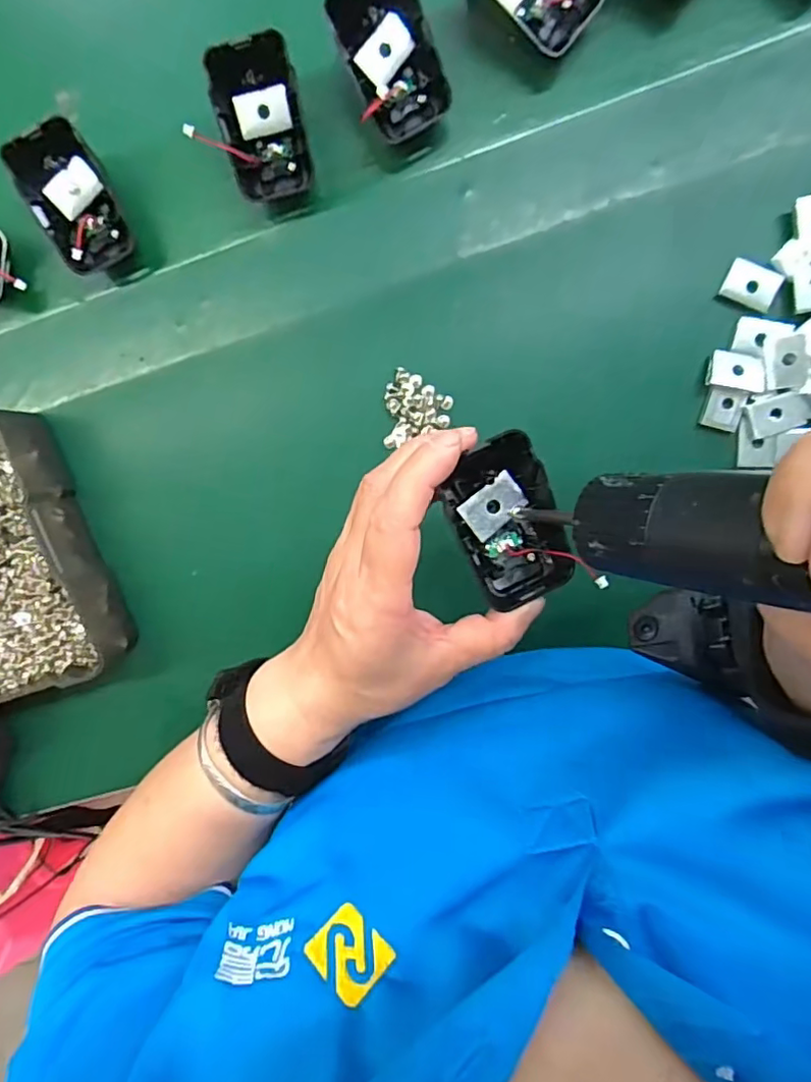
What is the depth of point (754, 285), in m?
0.31
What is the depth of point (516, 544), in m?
0.24
